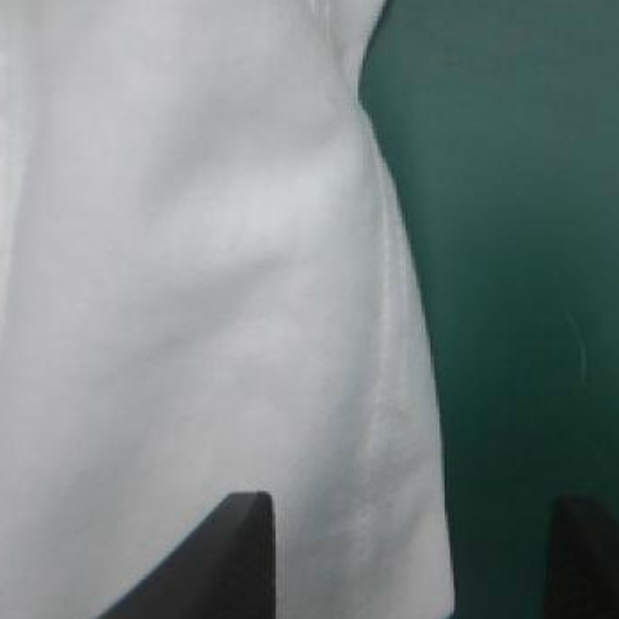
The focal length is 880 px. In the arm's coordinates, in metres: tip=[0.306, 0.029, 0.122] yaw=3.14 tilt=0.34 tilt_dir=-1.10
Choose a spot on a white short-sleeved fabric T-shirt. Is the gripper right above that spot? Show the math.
White short-sleeved fabric T-shirt: at (127, 305)
Spot straight below the gripper: (445, 479)
Offset right in the image ≈ -0.060 m
Offset up in the image ≈ 0.033 m
Image right, in the arm's axes = (cos(yaw), sin(yaw)) = (cos(3.14), sin(3.14)) = (-1.000, 0.002)
Image up, in the arm's axes = (-sin(yaw), cos(yaw)) = (-0.002, -1.000)
Move = offset right × image right + offset up × image up = -0.060 × (-1.000, 0.002) + 0.033 × (-0.002, -1.000) = (0.060, -0.033) m
Goal = tip + move = (0.306, 0.029) + (0.060, -0.033) = (0.366, -0.004) m
Length of the move = √(0.060² + (-0.033)²) = 0.068 m
Lined up (within 0.02 m)? 0.068 ≥ 0.02, so no
